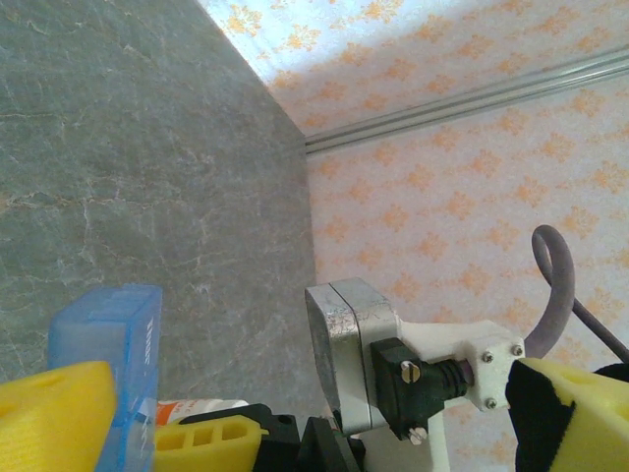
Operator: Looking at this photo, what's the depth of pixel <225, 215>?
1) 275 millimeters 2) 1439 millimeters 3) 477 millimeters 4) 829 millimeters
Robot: 3
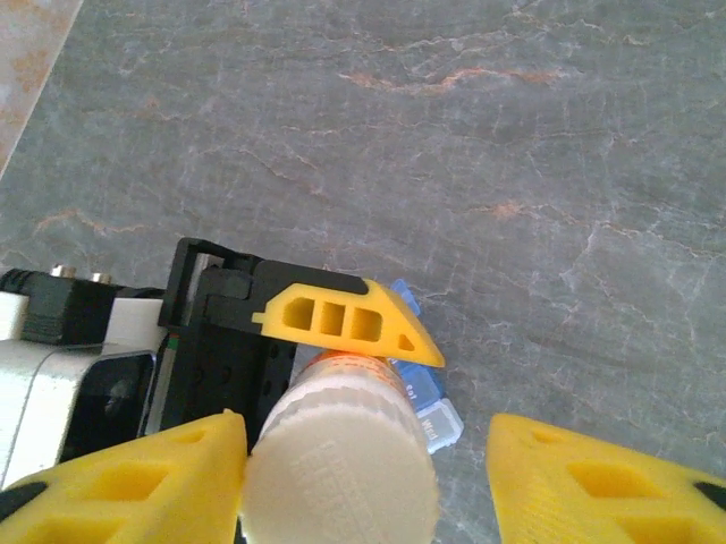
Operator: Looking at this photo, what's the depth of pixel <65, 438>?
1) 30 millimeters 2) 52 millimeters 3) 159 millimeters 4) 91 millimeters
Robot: 4
